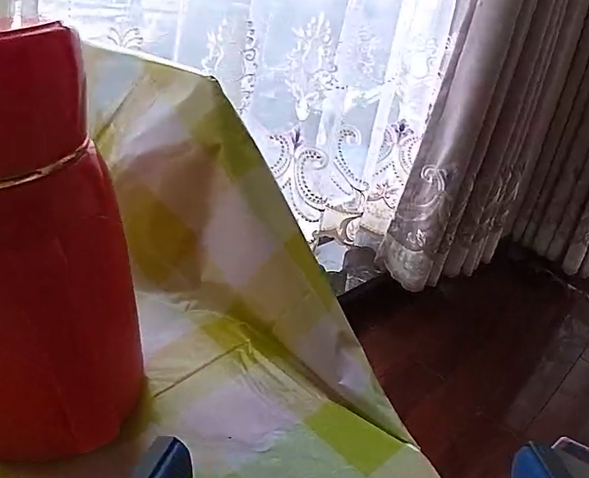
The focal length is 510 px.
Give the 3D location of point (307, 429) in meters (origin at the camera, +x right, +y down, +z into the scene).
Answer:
(0.007, 0.119, 0.303)

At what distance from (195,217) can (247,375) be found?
125 mm

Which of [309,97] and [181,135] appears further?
[309,97]

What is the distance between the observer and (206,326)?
37.4 cm

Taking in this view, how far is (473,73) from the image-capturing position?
41.54 inches

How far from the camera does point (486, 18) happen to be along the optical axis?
992 mm

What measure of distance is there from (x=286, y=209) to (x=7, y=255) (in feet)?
0.702

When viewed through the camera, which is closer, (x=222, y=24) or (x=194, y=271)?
(x=194, y=271)

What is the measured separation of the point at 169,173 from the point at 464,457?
3.184 ft

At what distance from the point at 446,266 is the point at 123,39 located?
1067 millimetres

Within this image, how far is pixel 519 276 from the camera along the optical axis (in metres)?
1.760

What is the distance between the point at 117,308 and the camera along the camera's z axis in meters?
0.255

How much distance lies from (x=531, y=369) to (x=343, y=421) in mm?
1224

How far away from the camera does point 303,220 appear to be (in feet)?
3.747

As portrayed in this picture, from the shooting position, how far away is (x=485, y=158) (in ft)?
4.101

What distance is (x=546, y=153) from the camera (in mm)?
1593

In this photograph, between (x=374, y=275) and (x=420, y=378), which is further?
(x=374, y=275)

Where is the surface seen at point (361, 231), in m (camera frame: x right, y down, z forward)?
(0.189, -0.023, 1.441)

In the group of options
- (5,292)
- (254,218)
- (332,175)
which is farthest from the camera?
(332,175)

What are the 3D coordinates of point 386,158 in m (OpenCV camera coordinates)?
(0.241, -0.219, 1.328)

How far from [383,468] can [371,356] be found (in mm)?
1021

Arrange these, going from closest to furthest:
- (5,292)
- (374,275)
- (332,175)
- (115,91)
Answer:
(5,292)
(115,91)
(332,175)
(374,275)

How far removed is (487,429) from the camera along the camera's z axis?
1101mm
